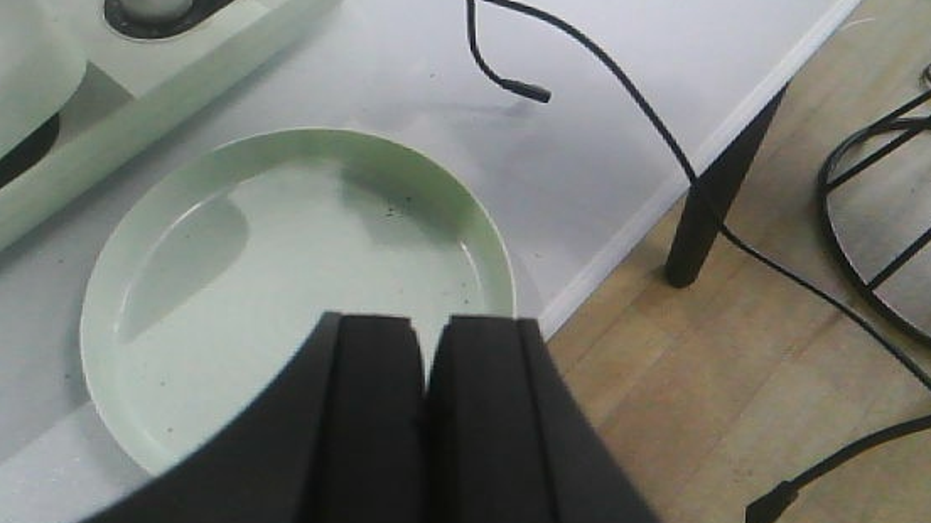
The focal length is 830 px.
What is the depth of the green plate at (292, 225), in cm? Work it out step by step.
True size ≈ 18.2 cm
Edge pixels: (83, 352), (473, 196)
Size in pixels = sqrt((473 - 83)^2 + (352 - 196)^2) = 420 px
Depth = focal length * true size / size in pixels = 830 * 18.2 / 420 = 36.0 cm
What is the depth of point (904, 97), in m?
1.61
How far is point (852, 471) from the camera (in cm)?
118.0
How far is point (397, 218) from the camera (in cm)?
40.3
